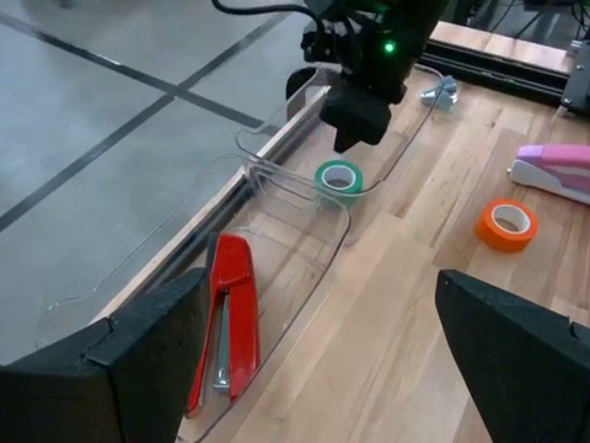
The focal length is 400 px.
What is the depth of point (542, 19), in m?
2.268
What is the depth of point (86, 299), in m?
1.414
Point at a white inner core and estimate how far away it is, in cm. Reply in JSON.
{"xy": [505, 213], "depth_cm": 47.2}
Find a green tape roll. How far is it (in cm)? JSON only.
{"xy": [339, 176], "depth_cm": 53.4}
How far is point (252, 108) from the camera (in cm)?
207.1
